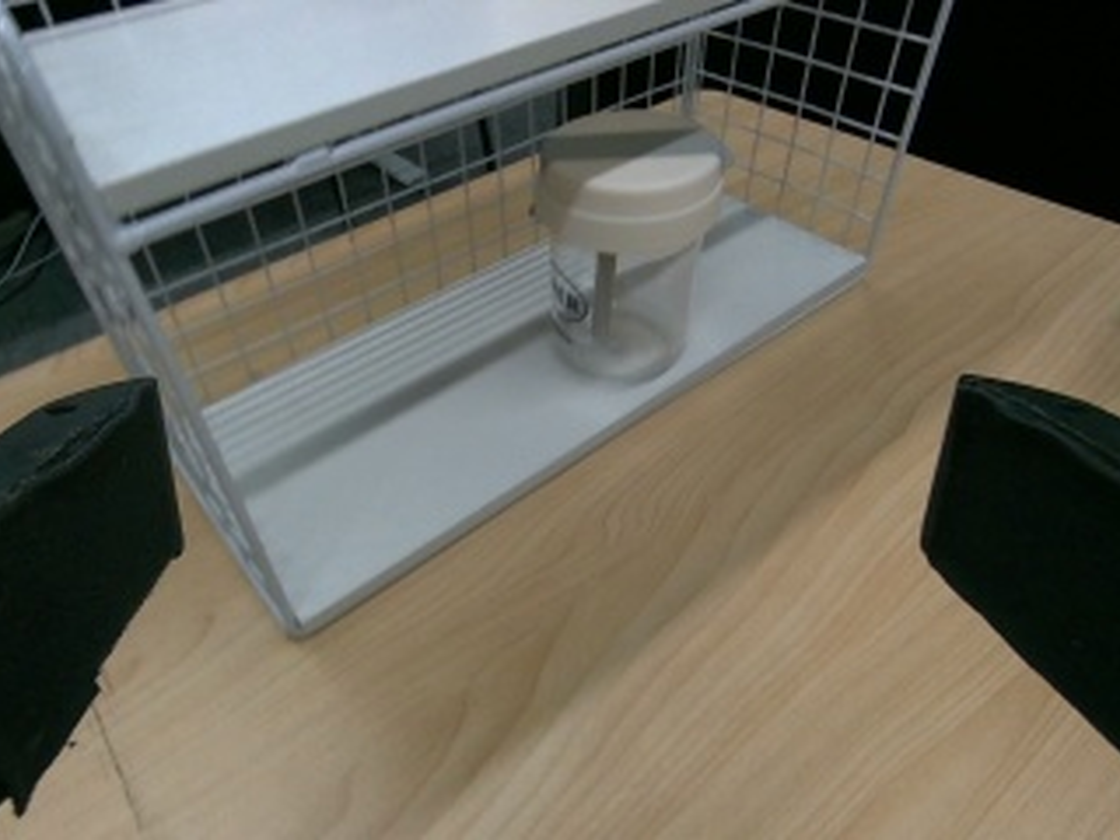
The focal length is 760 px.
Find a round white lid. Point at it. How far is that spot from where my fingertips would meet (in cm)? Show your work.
Where the fingertips would meet: pixel (566, 463), depth ≈ 11.2 cm
Round white lid: pixel (628, 162), depth ≈ 32.0 cm
Ahead = object depth - fingertip depth = 32.0 - 11.2 = 20.8 cm
Right of the fingertips ≈ 4.6 cm
Down from the fingertips ≈ -11.5 cm
Distance = √(ahead² + right² + down²) = √(20.8² + 4.6² + (-11.5)²) = 24.2 cm
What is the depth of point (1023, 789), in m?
0.255
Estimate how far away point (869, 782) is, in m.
0.260
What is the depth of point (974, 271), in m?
0.478
